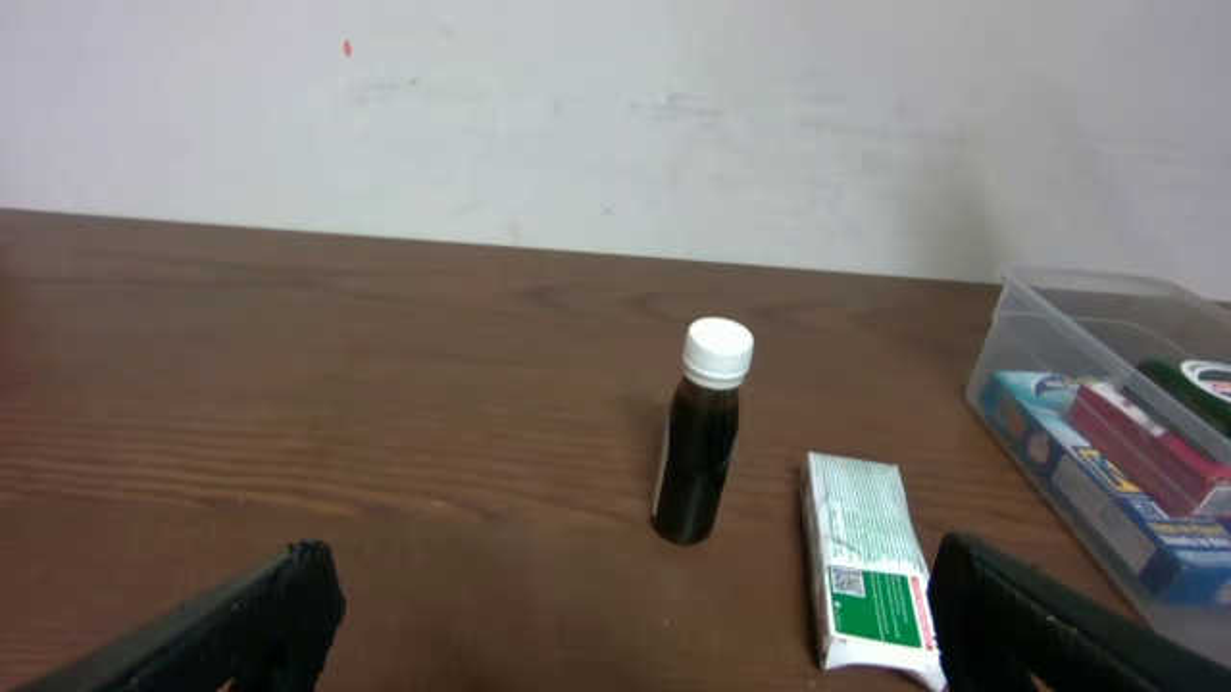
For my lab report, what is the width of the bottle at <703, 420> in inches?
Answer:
1.3 inches
